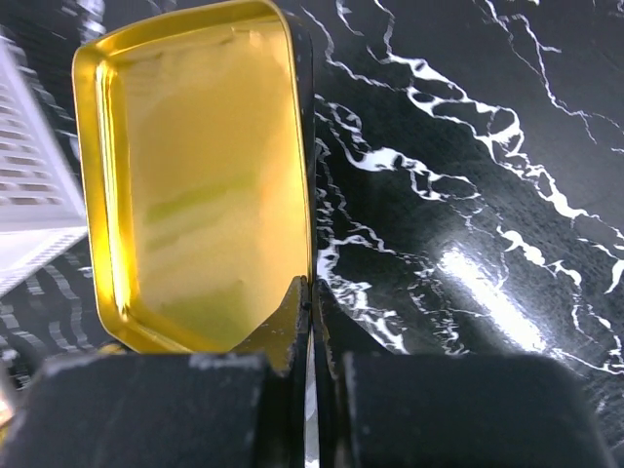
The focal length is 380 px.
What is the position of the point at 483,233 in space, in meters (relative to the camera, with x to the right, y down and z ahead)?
(0.107, -0.003, 0.243)

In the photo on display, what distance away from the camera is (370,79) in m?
0.254

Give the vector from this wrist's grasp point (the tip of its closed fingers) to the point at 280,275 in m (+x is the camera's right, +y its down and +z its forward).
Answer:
(-0.014, -0.003, 0.023)

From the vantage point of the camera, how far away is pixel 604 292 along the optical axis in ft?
0.745

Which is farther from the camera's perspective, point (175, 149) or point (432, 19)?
point (432, 19)

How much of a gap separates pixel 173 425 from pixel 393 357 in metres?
0.019

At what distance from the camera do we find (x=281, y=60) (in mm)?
162

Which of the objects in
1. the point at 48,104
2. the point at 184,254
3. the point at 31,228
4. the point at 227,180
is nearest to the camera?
the point at 227,180

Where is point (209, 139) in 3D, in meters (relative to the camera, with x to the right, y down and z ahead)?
(-0.054, -0.049, 0.191)

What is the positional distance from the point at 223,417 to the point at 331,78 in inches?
10.30

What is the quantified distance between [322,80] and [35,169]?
0.239 metres

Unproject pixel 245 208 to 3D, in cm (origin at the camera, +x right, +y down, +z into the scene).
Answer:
(-3.4, -1.5, 18.5)

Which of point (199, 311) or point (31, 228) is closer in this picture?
point (199, 311)

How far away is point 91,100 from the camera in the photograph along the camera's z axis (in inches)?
8.35

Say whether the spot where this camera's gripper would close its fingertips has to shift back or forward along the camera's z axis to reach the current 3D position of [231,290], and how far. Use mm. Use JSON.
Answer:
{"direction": "forward", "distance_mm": 42}

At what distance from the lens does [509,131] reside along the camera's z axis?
9.19 inches

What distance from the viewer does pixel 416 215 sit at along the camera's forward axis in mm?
254

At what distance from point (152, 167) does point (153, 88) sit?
0.042 metres

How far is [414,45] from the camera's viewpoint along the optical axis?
0.244 metres

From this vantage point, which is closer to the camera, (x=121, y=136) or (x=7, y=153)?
(x=121, y=136)

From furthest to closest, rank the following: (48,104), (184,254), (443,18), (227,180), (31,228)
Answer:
(48,104) → (31,228) → (443,18) → (184,254) → (227,180)

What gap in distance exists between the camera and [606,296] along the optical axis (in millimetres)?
227

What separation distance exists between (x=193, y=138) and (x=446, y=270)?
0.175 meters

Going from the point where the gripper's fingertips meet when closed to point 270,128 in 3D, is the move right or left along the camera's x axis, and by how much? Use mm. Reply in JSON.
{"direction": "left", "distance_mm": 19}

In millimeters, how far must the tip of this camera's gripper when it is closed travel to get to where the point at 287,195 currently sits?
45

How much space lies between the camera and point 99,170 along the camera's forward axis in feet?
0.725

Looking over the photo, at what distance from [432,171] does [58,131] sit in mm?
317
